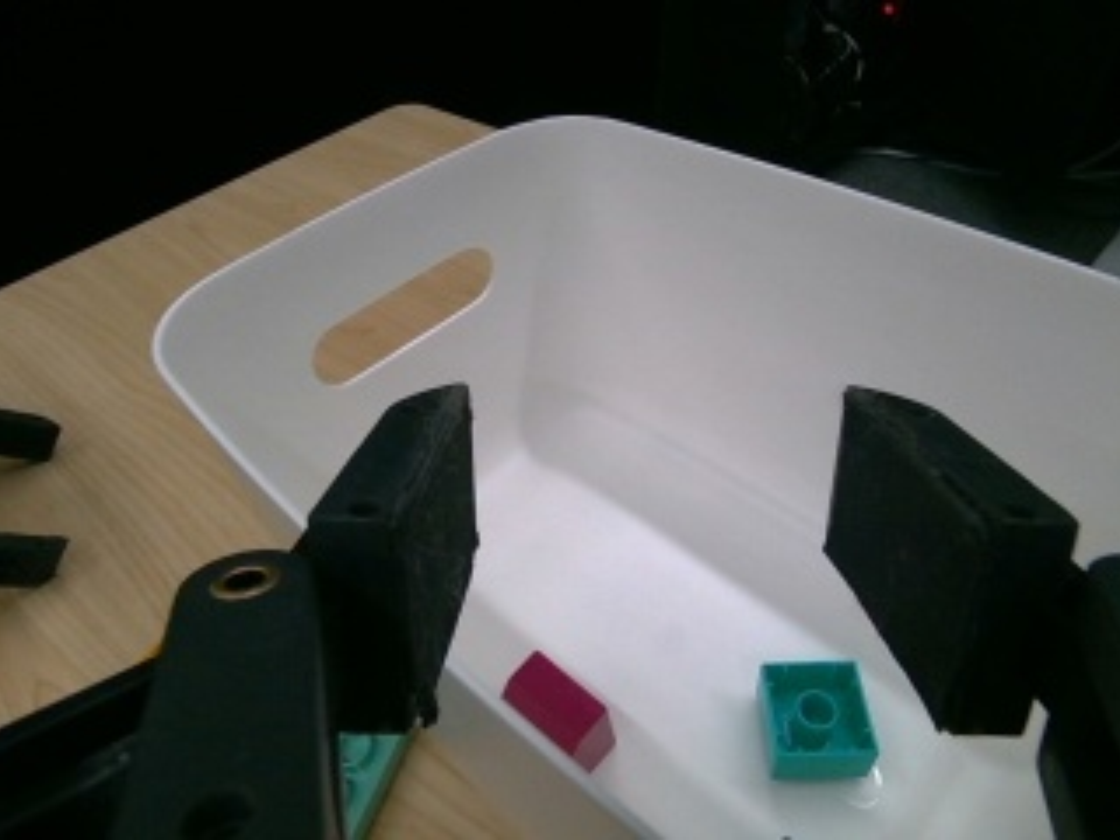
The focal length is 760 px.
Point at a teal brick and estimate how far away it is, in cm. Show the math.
Position in the image: (817, 719)
Endpoints: (819, 663), (819, 778)
Apparent span = 778 − 663 = 115 px
Real span ≈ 3.6 cm
Distance = focal length × real span / apparent span = 760 × 3.6 / 115 = 23.8 cm
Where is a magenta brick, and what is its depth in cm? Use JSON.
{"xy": [558, 705], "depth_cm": 23.8}
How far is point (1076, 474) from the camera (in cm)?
22.3
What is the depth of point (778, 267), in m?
0.265
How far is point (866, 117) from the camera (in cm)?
178.9
